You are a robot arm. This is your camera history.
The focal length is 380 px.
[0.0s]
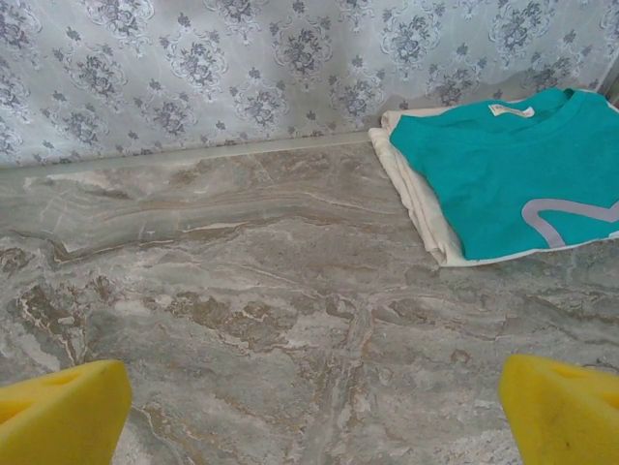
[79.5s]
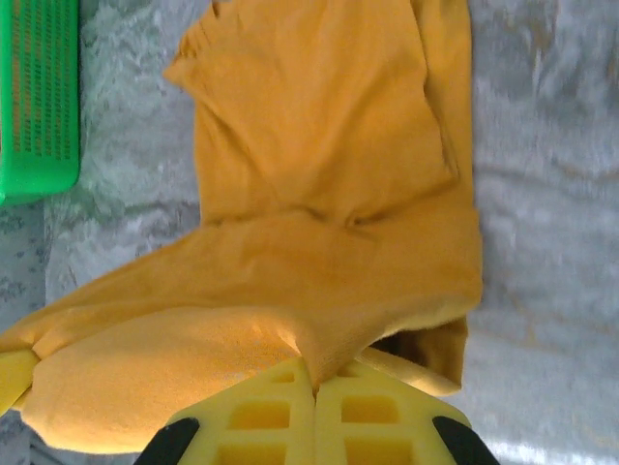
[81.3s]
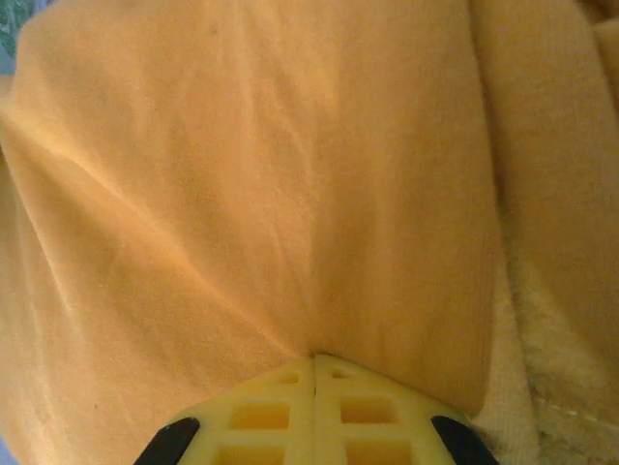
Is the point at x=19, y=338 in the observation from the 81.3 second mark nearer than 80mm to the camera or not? no
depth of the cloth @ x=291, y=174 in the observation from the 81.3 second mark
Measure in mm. 86mm
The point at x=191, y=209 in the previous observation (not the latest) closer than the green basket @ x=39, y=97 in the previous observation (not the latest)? yes
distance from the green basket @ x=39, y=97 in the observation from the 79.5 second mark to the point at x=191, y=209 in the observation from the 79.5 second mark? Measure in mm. 304mm
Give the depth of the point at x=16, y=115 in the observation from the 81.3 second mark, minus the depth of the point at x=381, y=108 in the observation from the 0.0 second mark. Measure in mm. -338mm
